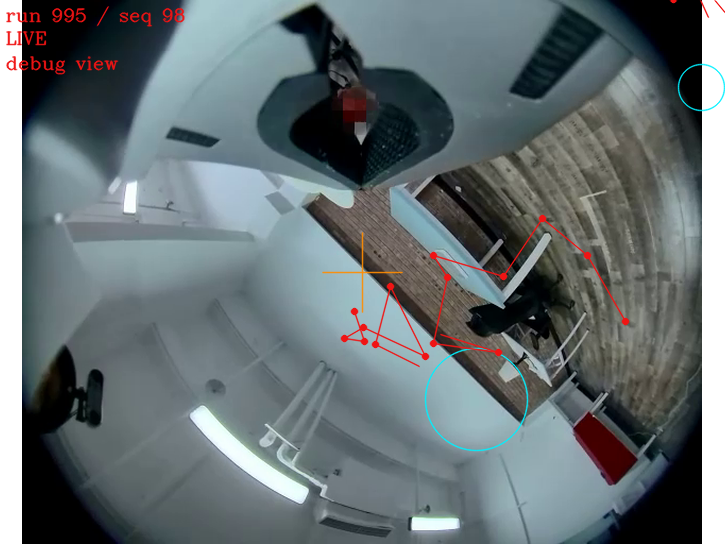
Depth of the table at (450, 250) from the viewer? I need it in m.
1.08

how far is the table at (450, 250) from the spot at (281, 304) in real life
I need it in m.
2.19

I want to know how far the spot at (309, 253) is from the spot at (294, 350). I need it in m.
1.49

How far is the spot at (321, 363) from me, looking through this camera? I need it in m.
2.08

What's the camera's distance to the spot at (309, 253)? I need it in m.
1.98

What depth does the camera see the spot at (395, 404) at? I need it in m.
1.96

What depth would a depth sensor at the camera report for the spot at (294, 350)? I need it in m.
2.19

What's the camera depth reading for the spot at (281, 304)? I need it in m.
2.15

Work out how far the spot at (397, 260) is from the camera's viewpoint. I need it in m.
1.91

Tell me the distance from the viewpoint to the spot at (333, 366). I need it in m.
2.09

